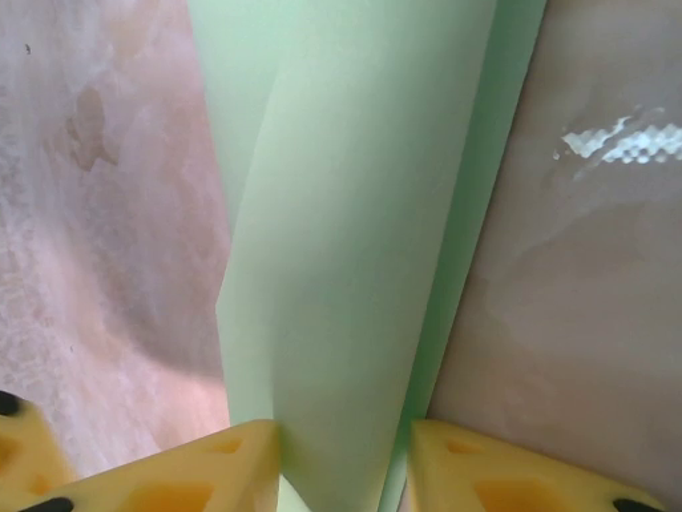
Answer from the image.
camera-to-spot at pixel (140, 92) distance - 14.4 centimetres
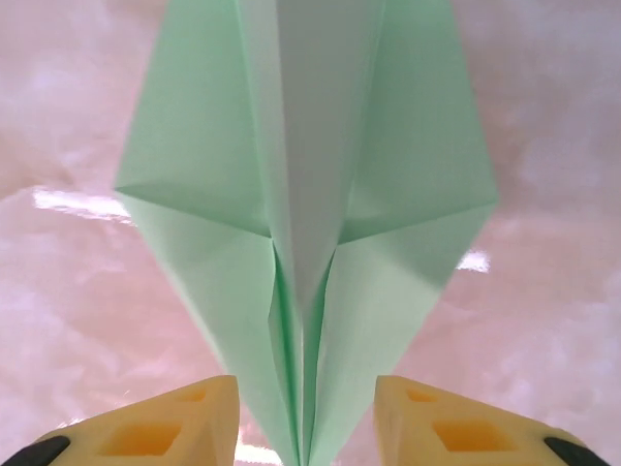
camera-to-spot at pixel (365, 372) distance - 12.7 centimetres
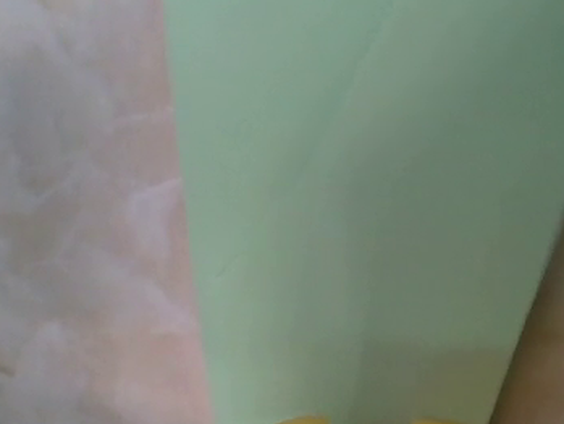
camera-to-spot at pixel (275, 397) distance - 10.9 centimetres
